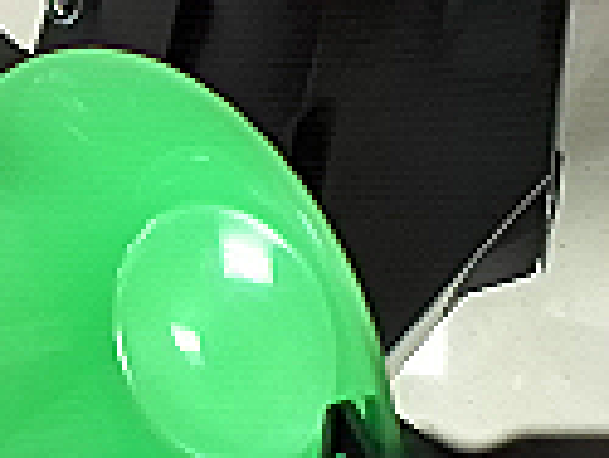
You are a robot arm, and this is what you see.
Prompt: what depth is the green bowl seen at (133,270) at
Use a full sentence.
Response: The camera sees the green bowl seen at (133,270) at a depth of 7.2 inches.

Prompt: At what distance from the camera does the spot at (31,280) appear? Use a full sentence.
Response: The camera depth at the spot at (31,280) is 7.0 inches.

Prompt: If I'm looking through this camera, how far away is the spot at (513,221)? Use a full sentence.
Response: The camera depth at the spot at (513,221) is 14.5 inches.

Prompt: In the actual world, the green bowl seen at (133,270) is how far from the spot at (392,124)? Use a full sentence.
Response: The vector from the green bowl seen at (133,270) to the spot at (392,124) has a length of 11.6 inches.

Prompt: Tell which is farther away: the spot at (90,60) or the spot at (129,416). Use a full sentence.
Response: Depth comparison of the spot at (90,60) and the spot at (129,416): the farther is the spot at (129,416).

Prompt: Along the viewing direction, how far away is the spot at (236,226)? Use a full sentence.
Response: The range from the camera to the spot at (236,226) is 6.4 inches.

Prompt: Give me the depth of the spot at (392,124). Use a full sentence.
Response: The camera depth at the spot at (392,124) is 16.1 inches.

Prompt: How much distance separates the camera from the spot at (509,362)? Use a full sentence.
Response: The distance between the lens and the spot at (509,362) is 25.4 inches.

